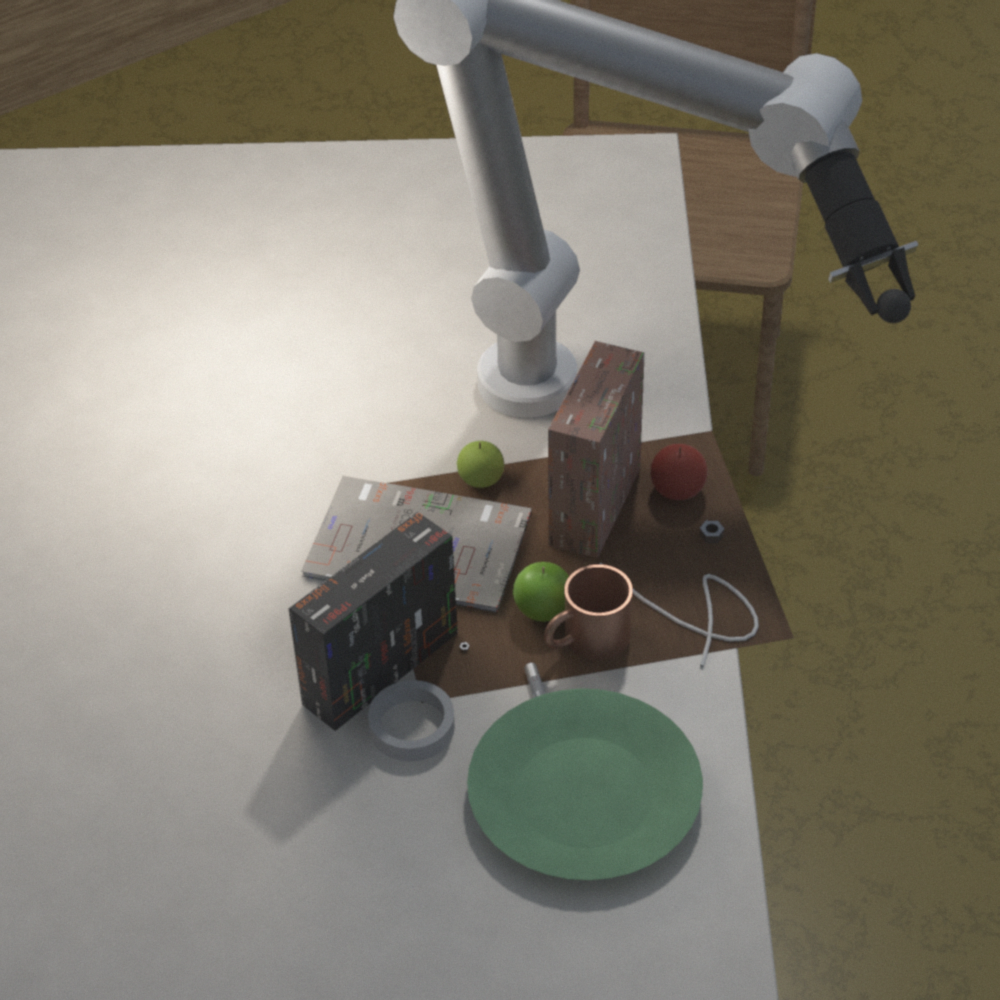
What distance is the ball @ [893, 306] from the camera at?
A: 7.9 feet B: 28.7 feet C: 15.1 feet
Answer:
A: 7.9 feet
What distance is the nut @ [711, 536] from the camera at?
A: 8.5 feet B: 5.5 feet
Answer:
A: 8.5 feet
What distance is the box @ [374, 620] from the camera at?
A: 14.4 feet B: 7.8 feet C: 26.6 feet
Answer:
B: 7.8 feet
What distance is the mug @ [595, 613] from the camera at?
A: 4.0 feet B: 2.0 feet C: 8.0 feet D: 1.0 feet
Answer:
C: 8.0 feet
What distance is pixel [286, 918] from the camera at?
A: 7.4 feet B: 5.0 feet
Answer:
A: 7.4 feet
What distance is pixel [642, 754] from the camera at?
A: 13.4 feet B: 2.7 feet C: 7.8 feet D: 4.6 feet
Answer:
C: 7.8 feet
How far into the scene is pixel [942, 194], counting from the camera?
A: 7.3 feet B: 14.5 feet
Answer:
B: 14.5 feet
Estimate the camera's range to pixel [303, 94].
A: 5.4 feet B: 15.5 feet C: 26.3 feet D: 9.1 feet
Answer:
B: 15.5 feet
